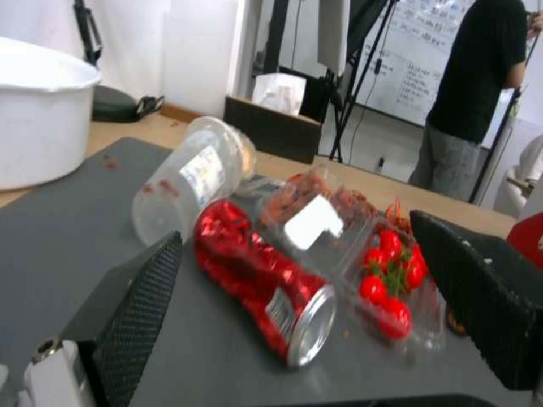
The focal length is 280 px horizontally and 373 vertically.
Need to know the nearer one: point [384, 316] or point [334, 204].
point [384, 316]

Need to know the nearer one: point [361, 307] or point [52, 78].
point [361, 307]

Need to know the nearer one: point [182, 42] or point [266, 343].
point [266, 343]

